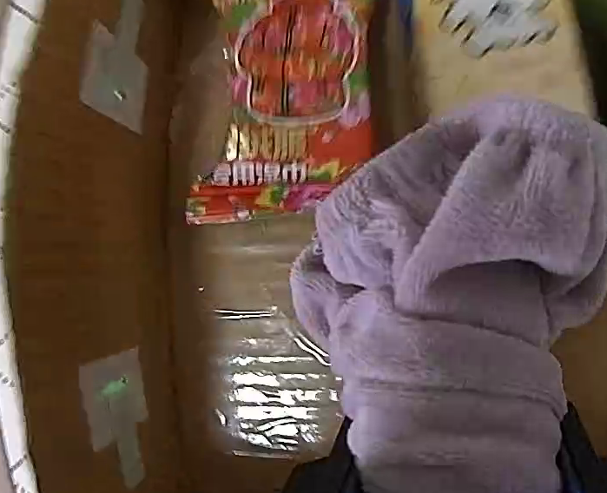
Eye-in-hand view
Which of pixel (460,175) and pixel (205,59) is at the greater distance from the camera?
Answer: pixel (205,59)
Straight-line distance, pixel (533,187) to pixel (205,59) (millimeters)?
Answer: around 188mm
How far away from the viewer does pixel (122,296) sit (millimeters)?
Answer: around 192mm
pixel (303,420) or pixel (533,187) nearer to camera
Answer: pixel (533,187)
